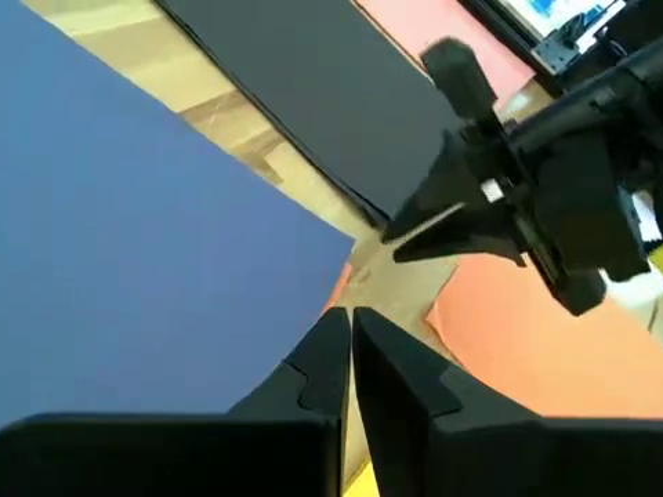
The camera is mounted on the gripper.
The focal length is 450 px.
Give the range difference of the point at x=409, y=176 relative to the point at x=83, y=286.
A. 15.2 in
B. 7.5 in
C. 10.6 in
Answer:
B
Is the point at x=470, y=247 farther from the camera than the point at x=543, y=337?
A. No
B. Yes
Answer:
A
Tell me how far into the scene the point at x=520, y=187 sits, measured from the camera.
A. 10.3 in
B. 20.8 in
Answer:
A
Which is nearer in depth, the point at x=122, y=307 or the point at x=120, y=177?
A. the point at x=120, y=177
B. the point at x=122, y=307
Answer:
B
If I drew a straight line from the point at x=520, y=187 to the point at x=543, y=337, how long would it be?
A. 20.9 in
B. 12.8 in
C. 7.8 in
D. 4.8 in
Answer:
C
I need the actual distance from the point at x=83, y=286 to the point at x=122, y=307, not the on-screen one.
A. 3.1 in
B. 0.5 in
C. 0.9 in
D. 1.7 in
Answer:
C
